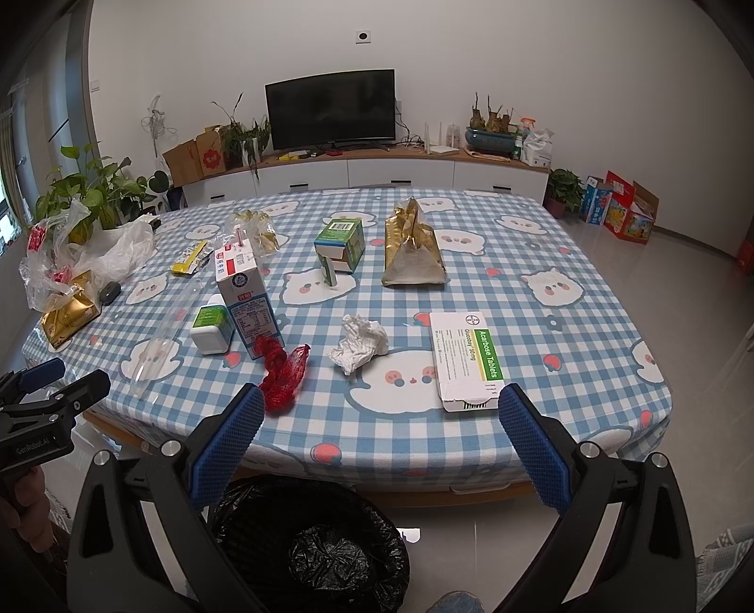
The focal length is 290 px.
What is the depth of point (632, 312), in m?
1.000
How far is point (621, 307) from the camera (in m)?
0.339
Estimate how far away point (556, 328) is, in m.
0.315
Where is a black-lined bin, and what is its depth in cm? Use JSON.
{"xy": [264, 523], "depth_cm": 37.7}
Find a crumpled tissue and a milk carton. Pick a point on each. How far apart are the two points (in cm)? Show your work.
Crumpled tissue: pixel (360, 348), depth ≈ 27.2 cm
Milk carton: pixel (245, 302), depth ≈ 24.9 cm
Gap across the image ≈ 11.5 cm
Depth gap = 27.2 - 24.9 = 2.3 cm
Straight-line distance = √(gap across the image² + depth gap²) = √(11.5² + 2.3²) = 11.7 cm
